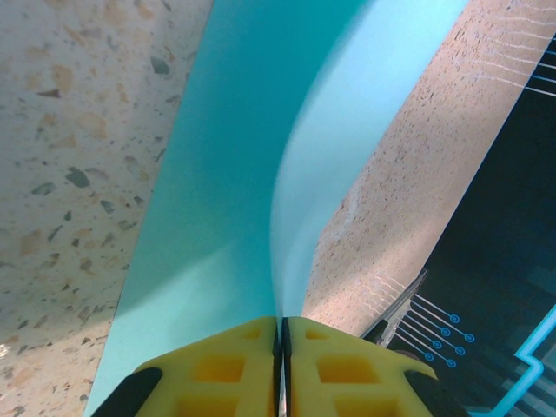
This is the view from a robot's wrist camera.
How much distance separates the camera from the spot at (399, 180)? 0.227 metres
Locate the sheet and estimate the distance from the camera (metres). (234, 174), 0.097 metres
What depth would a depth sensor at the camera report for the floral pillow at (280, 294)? I don't see a floral pillow.
